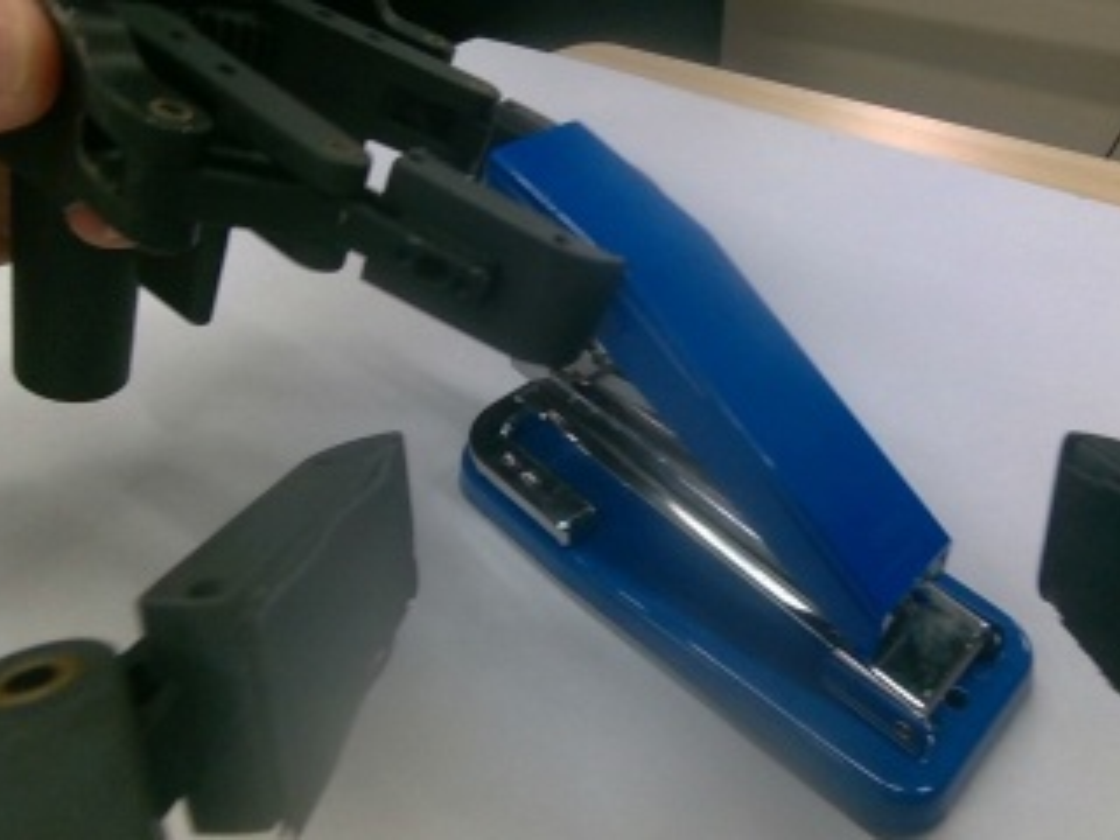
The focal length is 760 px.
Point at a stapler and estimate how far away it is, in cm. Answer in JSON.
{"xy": [698, 428], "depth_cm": 13.6}
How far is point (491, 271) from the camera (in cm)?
12.2
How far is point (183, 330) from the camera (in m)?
0.256
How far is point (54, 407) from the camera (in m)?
0.227
